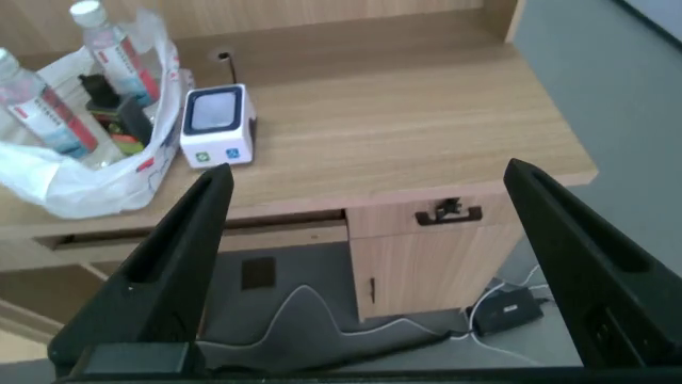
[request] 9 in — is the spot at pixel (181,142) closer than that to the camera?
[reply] no
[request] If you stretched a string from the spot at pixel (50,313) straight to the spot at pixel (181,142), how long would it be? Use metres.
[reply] approx. 0.741 m
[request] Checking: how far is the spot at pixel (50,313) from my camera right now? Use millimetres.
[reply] approx. 853 mm
